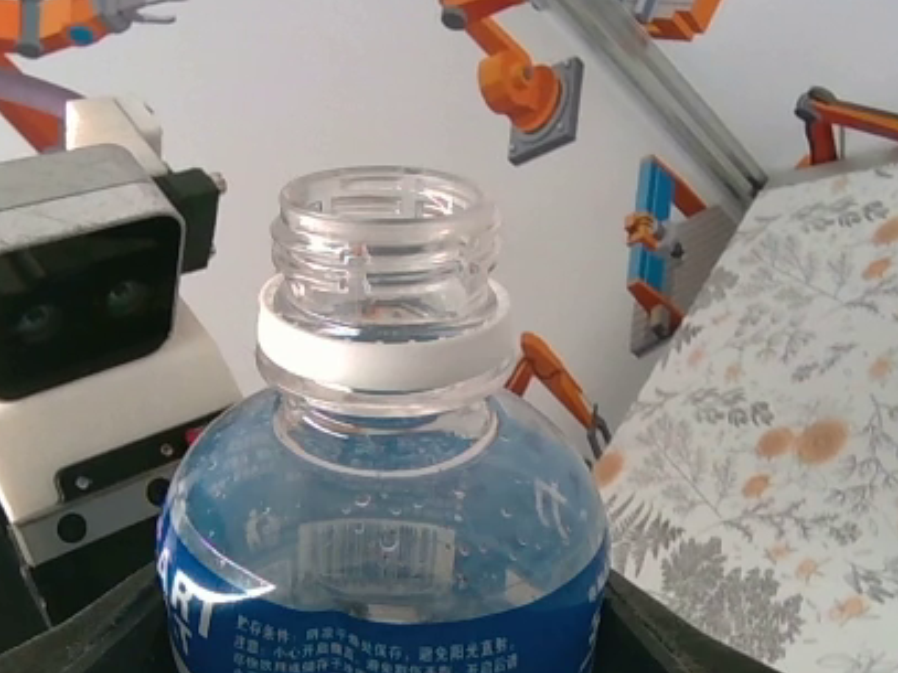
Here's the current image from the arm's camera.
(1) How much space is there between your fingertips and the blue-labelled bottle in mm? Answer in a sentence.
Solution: The Euclidean distance from the gripper fingertips to the blue-labelled bottle is 44mm.
